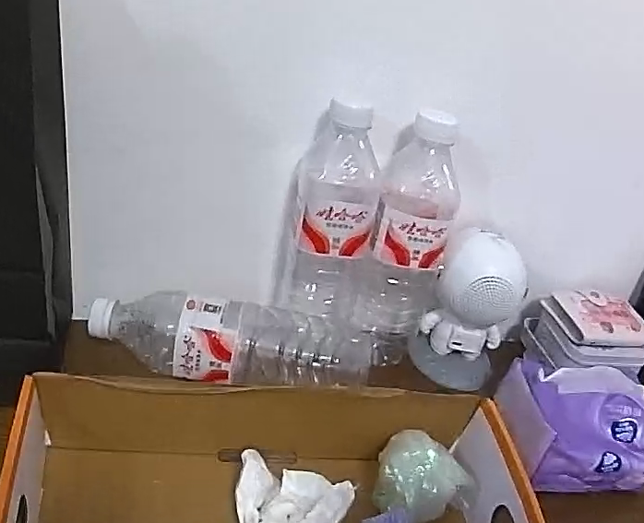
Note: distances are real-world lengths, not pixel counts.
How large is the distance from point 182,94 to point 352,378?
249 millimetres

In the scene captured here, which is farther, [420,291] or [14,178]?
[420,291]

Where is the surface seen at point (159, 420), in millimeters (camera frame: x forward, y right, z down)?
(449, -110, 107)

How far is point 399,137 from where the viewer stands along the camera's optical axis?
0.55 m

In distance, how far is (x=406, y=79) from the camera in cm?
52.8

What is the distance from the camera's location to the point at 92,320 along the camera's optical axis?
1.714 ft

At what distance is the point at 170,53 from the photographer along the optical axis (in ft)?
1.59

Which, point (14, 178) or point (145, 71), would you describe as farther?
point (145, 71)

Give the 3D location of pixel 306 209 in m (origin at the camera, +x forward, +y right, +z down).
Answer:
(0.522, -0.011, -0.039)

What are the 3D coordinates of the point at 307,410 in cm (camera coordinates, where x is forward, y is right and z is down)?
(46.6, -0.9, 10.1)

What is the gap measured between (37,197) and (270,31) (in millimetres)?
210

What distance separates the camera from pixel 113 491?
1.408 ft

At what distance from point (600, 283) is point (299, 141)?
345 millimetres

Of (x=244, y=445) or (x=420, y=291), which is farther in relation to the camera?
(x=420, y=291)

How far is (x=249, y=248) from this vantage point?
58.7 cm

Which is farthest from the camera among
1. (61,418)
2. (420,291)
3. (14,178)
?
(420,291)

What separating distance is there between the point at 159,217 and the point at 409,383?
10.13 inches

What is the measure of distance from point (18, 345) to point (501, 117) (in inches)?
16.54

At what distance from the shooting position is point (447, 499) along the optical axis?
438 millimetres

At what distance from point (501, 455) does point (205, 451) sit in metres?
0.21

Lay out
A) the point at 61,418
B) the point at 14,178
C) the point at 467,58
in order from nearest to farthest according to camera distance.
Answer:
the point at 14,178
the point at 61,418
the point at 467,58

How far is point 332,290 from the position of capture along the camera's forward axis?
0.57m

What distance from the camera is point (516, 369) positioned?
555 mm
